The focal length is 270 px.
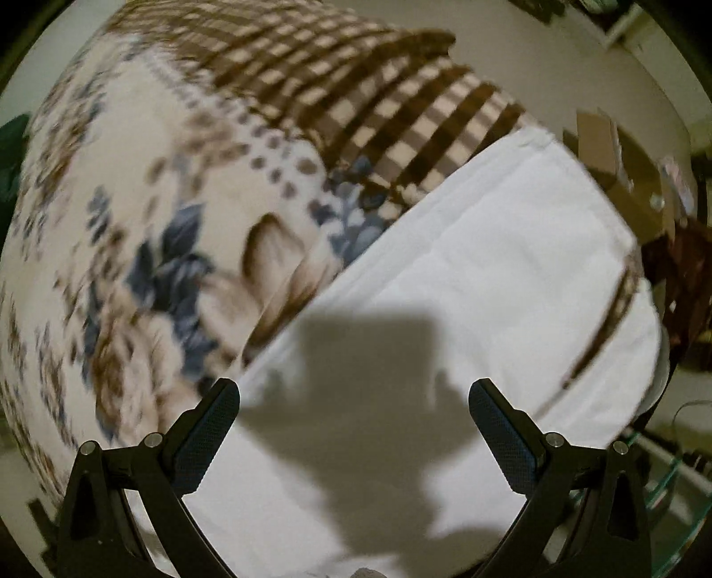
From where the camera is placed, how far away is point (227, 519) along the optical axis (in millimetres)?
113

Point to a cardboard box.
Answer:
(614, 151)

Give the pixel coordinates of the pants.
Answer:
(512, 249)
